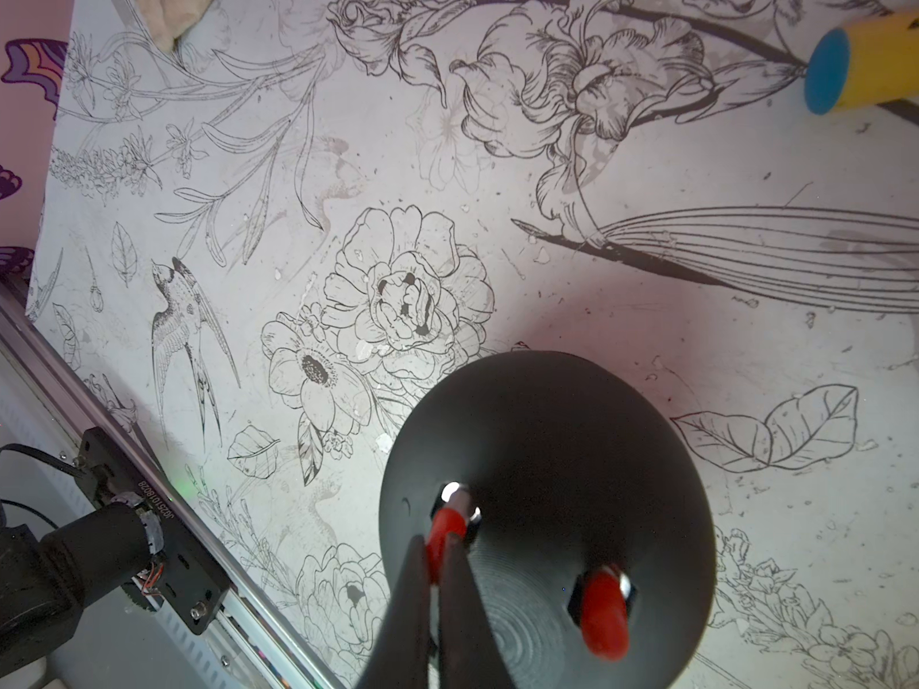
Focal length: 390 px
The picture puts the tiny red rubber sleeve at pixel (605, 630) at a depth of 8.5 cm.
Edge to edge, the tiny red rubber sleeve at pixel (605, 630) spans 1.0 cm.
